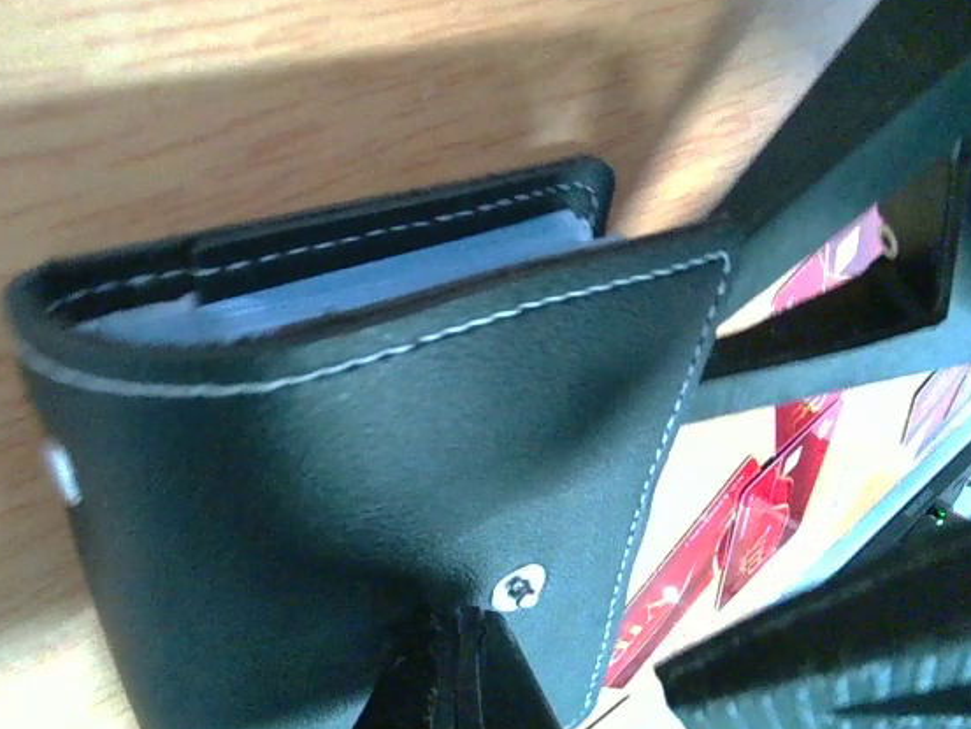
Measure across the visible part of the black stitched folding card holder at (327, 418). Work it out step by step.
Physical size ~ 7.5 cm
Edge pixels: (81, 559), (671, 441)
Size in pixels = sqrt((671 - 81)**2 + (559 - 441)**2) = 602 px
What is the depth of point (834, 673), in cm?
6.3
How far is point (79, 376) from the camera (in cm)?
5.5
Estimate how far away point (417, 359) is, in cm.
6.5
